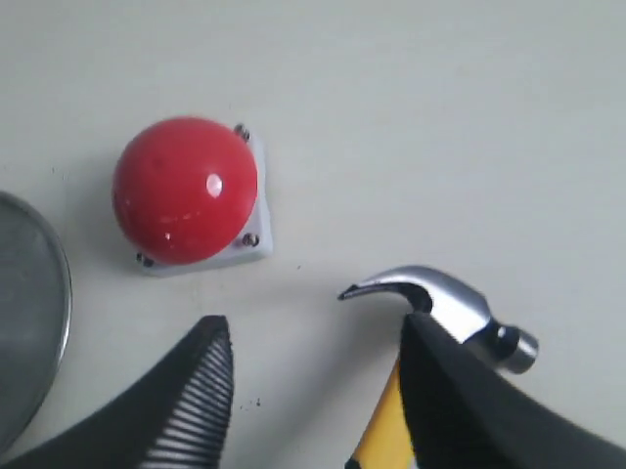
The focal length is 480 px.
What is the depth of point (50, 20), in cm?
41.5
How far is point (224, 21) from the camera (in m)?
0.383
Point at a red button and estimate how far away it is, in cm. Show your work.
Position in the image: (186, 188)
Opposite edges: (184, 117), (184, 263)
Size in the image = 263 − 117 = 146 px
Physical size ≈ 8.4 cm
Distance from the camera = focal length × physical size ÷ size in the image = 480 × 8.4 ÷ 146 = 27.6 cm
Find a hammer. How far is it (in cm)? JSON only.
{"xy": [457, 307], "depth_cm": 24.3}
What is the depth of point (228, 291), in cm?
31.4
